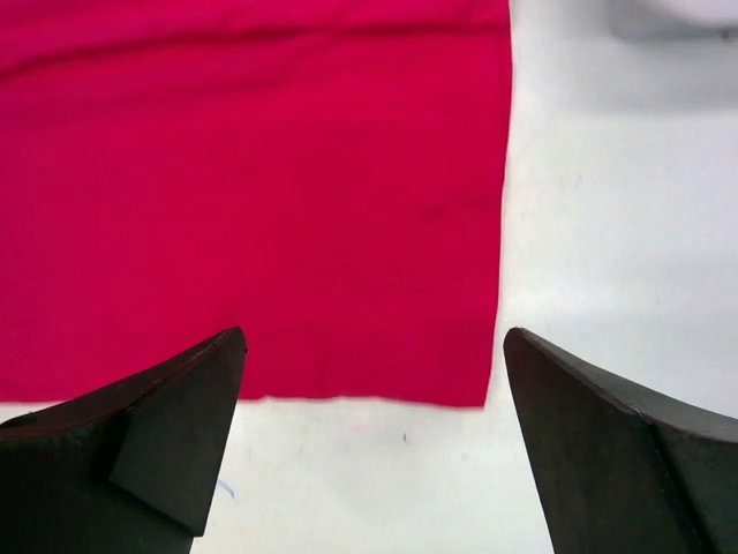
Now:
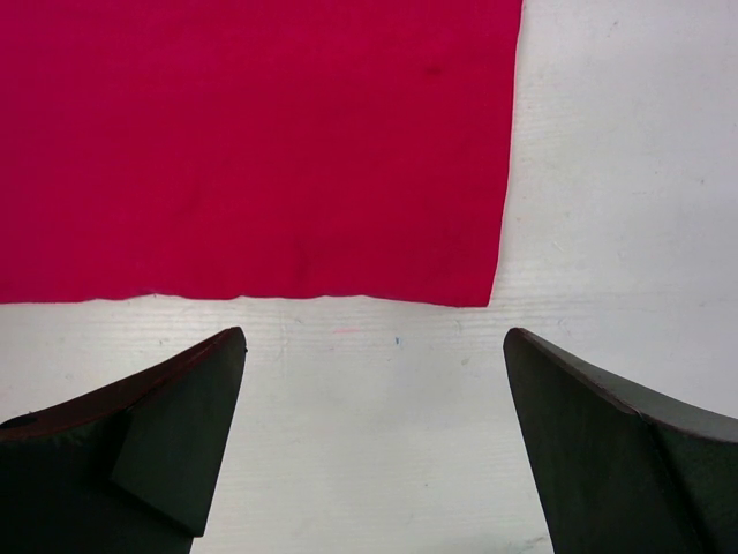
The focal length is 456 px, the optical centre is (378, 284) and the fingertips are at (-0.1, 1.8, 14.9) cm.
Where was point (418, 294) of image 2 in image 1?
[421, 394]
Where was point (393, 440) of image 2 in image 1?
[401, 529]
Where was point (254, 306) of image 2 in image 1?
[277, 407]
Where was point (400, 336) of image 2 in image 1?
[407, 434]
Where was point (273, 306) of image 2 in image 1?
[295, 407]
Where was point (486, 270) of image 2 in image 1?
[481, 373]
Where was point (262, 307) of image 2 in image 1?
[284, 408]
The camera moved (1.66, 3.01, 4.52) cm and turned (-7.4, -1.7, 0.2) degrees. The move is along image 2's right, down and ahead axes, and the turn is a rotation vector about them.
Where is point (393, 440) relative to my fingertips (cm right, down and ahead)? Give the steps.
Same point in image 1: (401, 529)
Lens distortion: small
With the camera's turn undone = (401, 529) rotated by (7.4, 1.7, -0.2) degrees = (414, 458)
Parallax in x = 414 - 393 = 21 px
Pixels from centre = 414 - 378 = 36 px
Depth = (focal length × move right - pixels from centre × move ahead) / parallax = (456 × 1.66 - 36 × 4.52) / 21 = (756.96 - 162.72) / 21 = 594.24 / 21 = 28.3 cm
Right of the camera = (x - centre x) × depth / focal length = (393 - 378) × 28.3 / 456 = 0.9 cm
Down from the camera = (y - centre y) × depth / focal length = (440 - 284) × 28.3 / 456 = 9.7 cm
Offset = (right, down, depth) - fingertips = (0.9, 9.7, 28.3) - (-0.1, 1.8, 14.9) = (1.0, 7.9, 13.4) cm
Between the fingers? no
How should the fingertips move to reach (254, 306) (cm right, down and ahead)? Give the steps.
Same point in image 1: (277, 407)
Lens distortion: small
With the camera's turn undone = (277, 407) rotated by (7.4, 1.7, -0.2) degrees = (294, 345)
Parallax in x = 294 - 254 = 40 px
Pixels from centre = 294 - 378 = -84 px
Depth = (focal length × move right - pixels from centre × move ahead) / parallax = (456 × 1.66 - (-84) × 4.52) / 40 = (756.96 - (-379.68)) / 40 = 1136.64 / 40 = 28.4 cm
Right of the camera = (x - centre x) × depth / focal length = (254 - 378) × 28.4 / 456 = -7.7 cm
Down from the camera = (y - centre y) × depth / focal length = (306 - 284) × 28.4 / 456 = 1.4 cm
Offset = (right, down, depth) - fingertips = (-7.7, 1.4, 28.4) - (-0.1, 1.8, 14.9) = (-7.6, -0.4, 13.5) cm
Between the fingers? no
